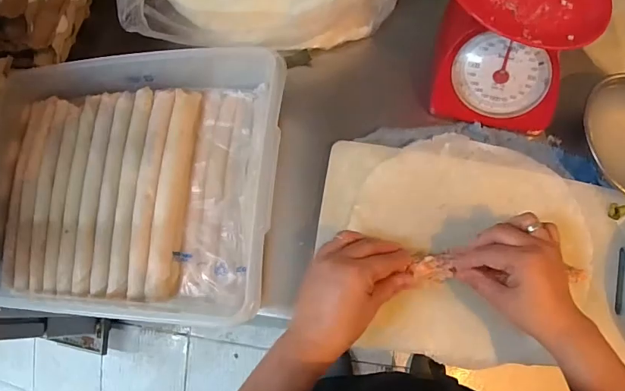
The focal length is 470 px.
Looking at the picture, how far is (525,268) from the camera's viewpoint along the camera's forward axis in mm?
358

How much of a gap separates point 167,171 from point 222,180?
0.199 ft

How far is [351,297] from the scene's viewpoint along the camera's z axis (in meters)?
0.381

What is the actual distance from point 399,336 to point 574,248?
218 millimetres

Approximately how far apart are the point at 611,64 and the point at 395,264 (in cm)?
39.9

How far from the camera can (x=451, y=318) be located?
0.444 m

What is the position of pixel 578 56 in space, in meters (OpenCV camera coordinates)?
(0.334, -0.200, 0.524)

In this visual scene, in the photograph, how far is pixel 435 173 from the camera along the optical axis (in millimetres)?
481

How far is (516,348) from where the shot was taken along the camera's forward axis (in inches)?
16.70

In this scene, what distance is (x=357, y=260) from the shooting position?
38.9cm

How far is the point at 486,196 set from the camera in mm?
473

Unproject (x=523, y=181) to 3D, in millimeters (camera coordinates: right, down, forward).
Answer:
(228, -21, 475)

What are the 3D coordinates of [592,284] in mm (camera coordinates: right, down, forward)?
(304, 90, 437)

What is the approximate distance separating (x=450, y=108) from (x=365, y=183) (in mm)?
130

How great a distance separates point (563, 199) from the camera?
46.2 cm

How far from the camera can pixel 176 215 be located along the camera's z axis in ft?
1.560
